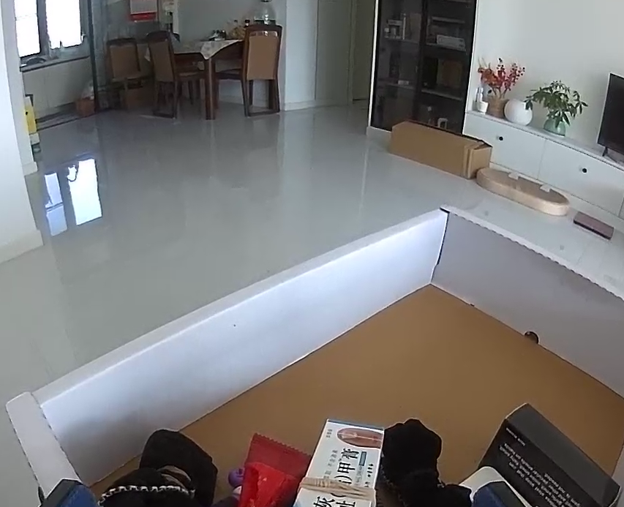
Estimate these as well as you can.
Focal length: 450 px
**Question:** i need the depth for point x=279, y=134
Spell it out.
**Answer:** Twelve feet.

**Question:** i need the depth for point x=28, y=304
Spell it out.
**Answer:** Five feet.

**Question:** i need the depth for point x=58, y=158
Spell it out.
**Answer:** Ten feet.

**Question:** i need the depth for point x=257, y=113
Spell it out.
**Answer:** Fourteen feet.

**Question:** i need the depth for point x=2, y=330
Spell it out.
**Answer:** Four feet.

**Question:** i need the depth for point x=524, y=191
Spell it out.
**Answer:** Eight feet.

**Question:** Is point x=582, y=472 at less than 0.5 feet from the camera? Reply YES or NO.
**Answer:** NO.

